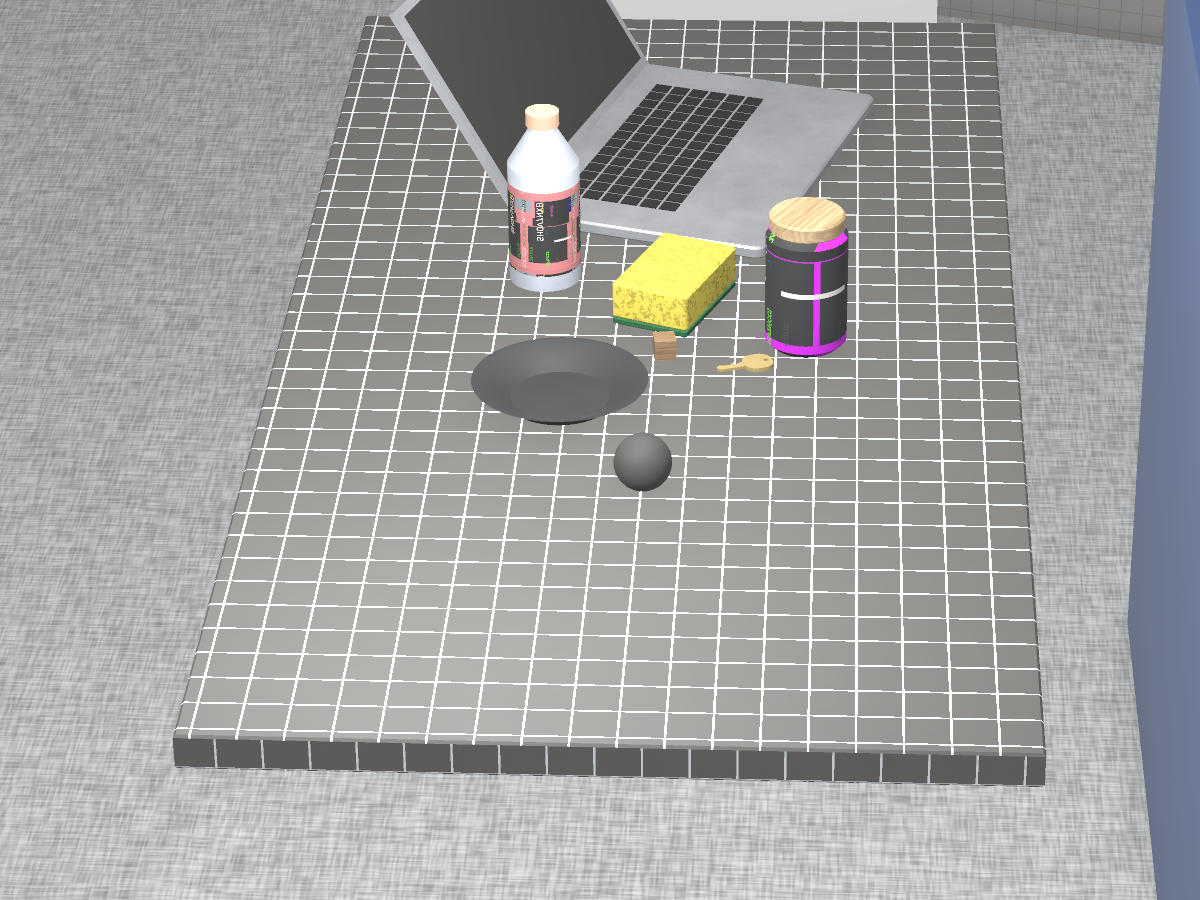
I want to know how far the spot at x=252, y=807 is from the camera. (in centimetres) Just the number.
421
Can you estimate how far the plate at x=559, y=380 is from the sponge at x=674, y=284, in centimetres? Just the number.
15
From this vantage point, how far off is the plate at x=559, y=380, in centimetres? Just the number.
348
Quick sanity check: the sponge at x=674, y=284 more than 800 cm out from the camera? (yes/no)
no
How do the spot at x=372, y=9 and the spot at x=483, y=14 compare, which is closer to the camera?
spot at x=483, y=14
